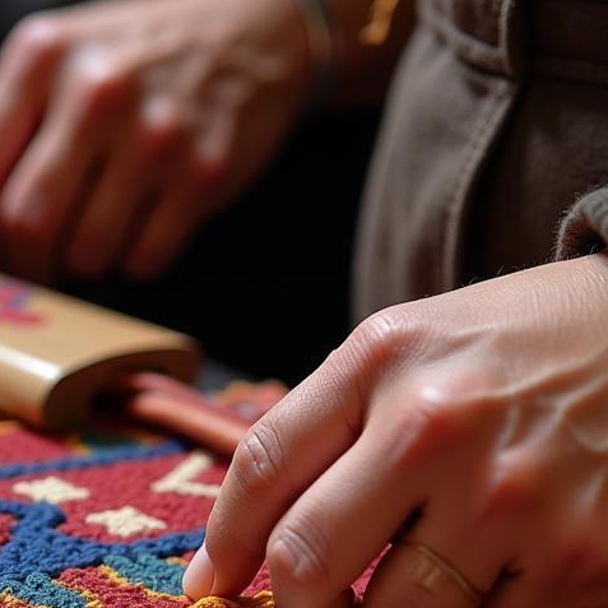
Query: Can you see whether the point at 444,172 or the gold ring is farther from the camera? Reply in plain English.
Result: the point at 444,172
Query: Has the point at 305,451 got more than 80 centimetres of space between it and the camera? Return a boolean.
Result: False
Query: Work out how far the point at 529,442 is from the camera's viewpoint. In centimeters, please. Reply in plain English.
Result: I'd estimate 43.9 centimetres.
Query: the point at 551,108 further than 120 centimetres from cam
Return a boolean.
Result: False
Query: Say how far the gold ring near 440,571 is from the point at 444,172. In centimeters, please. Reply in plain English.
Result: 20.8 centimetres or so.
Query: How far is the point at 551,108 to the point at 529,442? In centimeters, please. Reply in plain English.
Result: Estimated: 17.3 centimetres.
